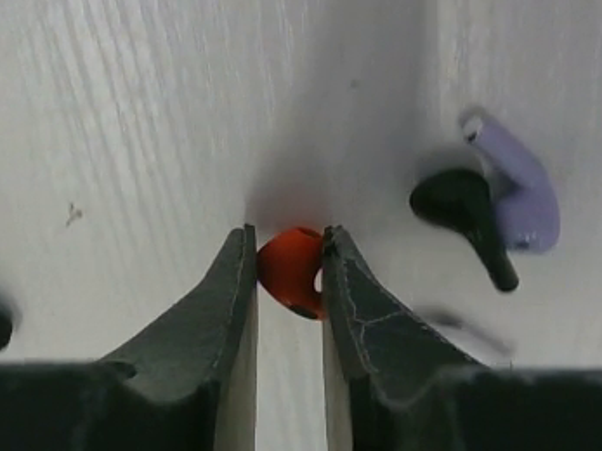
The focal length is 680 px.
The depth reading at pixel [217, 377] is 7.2 cm.
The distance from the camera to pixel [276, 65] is 13.3 cm.
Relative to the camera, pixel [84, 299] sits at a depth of 17.1 cm.
